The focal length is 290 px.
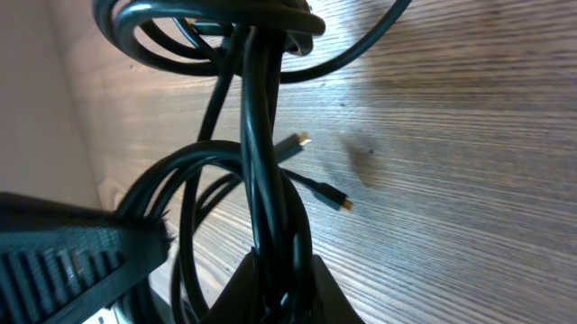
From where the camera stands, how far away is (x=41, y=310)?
10.2 cm

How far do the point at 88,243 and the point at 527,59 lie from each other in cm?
19.3

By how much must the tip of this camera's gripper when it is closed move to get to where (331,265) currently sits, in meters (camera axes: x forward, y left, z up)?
(0.145, -0.038, -0.051)

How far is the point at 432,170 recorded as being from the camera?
0.543 ft

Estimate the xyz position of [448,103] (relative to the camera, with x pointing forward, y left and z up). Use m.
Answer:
(0.151, -0.085, 0.030)

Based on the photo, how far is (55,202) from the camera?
0.122m

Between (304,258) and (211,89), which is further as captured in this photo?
(211,89)

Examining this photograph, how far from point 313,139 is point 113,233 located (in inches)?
5.72

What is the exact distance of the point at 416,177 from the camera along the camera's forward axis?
0.565 ft

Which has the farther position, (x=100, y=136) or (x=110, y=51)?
(x=100, y=136)

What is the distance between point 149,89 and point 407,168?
34.4 centimetres

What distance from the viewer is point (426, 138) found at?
0.163 m

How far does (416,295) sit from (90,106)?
25.95 inches

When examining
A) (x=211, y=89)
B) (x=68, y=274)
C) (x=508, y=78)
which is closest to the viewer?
(x=68, y=274)

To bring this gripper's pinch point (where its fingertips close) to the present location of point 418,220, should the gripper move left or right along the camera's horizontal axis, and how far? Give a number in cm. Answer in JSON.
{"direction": "right", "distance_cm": 8.2}

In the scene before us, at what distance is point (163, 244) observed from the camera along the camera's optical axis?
0.120 metres

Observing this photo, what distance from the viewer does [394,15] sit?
0.149 m

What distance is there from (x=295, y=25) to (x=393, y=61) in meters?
0.099

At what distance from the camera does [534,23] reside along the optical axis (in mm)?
122

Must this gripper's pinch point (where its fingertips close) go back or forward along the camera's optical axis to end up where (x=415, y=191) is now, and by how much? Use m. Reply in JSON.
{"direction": "forward", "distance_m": 0.080}

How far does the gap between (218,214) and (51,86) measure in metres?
0.582

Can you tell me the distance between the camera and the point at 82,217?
0.112 metres

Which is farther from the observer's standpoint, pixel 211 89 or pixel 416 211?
pixel 211 89

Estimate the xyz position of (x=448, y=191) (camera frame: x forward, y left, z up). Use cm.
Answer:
(16.2, -9.1, -1.7)

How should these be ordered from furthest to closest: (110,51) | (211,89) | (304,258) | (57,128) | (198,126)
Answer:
(57,128)
(110,51)
(198,126)
(211,89)
(304,258)

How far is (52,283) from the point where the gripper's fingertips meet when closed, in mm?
82

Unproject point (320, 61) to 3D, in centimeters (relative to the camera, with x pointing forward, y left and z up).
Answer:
(19.7, -2.4, 6.7)
